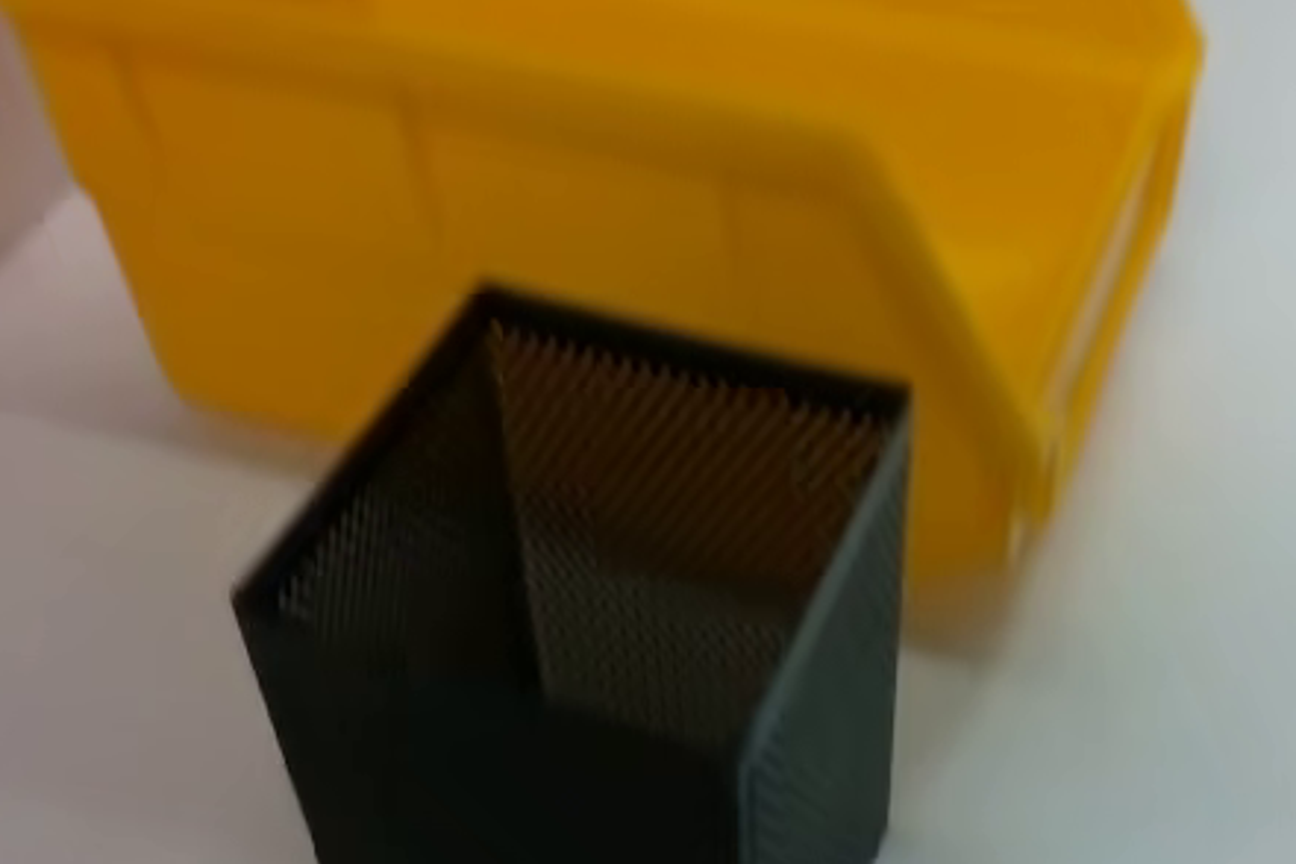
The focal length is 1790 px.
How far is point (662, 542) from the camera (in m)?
0.30
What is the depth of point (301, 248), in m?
0.36
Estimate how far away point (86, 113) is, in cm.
35.8
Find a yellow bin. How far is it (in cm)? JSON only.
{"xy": [330, 119], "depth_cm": 33.4}
